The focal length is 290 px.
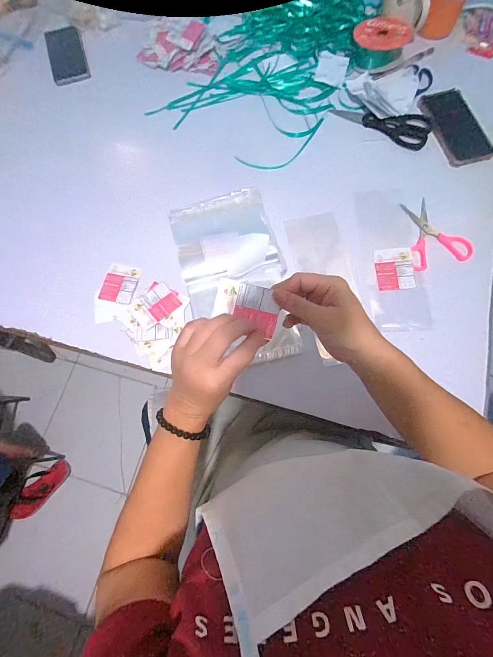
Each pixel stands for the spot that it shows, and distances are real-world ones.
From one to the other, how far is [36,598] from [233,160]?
1.558 m

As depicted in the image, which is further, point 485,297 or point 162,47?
point 162,47

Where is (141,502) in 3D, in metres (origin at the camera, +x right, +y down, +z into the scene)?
(-0.116, 0.192, 0.323)

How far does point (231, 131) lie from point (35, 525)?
147.0 centimetres

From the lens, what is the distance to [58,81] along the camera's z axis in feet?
2.113

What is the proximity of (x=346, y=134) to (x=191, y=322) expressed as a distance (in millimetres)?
524

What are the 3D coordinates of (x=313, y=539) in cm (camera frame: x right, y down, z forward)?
(5.2, 16.4, 22.8)

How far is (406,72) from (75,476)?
1.610m

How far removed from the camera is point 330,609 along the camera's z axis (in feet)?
0.650

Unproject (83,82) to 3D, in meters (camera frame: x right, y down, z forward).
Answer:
(-0.357, -0.540, 0.644)

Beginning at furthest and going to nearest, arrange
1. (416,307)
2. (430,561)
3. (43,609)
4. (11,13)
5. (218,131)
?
(43,609)
(11,13)
(218,131)
(416,307)
(430,561)

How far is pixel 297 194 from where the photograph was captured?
0.552 m

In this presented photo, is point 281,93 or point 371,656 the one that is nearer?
point 371,656

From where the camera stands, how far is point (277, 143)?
58.5 cm

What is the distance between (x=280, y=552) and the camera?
0.222 metres

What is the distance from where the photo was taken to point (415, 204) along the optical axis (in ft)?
1.709

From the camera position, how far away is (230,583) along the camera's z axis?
20.1cm

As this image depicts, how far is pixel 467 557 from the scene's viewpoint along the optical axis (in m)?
0.196

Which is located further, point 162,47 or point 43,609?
point 43,609

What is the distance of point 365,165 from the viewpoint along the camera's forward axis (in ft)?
1.822

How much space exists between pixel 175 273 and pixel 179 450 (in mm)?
296

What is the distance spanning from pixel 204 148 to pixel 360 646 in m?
0.712

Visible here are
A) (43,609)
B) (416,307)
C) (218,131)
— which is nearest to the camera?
(416,307)
